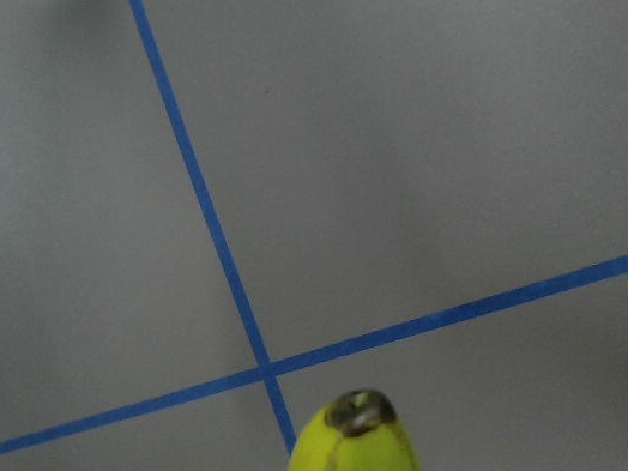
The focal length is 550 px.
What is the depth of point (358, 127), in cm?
37.0
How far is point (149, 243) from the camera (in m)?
0.420
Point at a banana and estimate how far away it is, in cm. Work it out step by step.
Position in the image: (354, 453)
Endpoints: (296, 444), (410, 444)
Apparent span = 410 - 296 = 114 px
Actual span ≈ 2.9 cm
Depth = focal length * actual span / apparent span = 550 * 2.9 / 114 = 14.0 cm
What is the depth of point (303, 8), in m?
0.382
